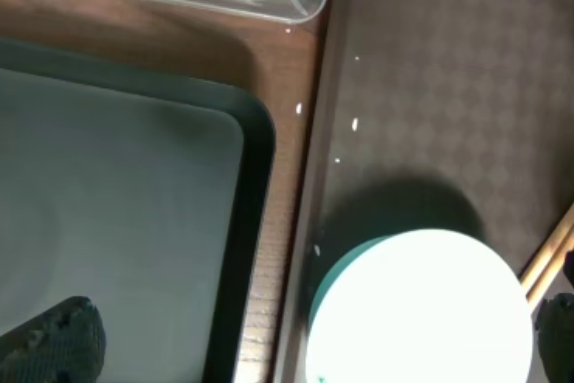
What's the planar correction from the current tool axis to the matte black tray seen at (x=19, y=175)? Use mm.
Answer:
143 to the left, 47 down
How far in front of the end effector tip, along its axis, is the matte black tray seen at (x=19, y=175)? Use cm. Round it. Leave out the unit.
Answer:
14
